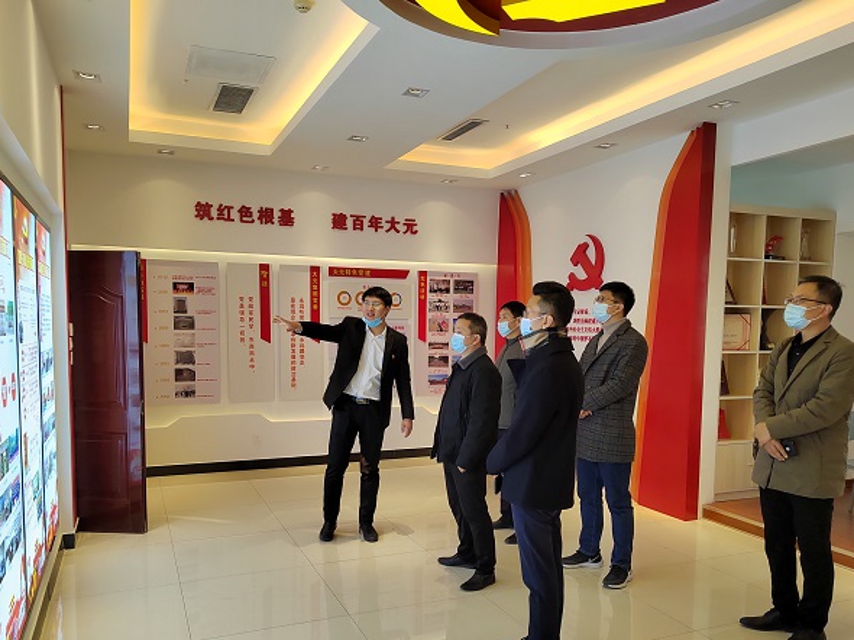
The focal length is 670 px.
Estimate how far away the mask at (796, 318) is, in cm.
325.0
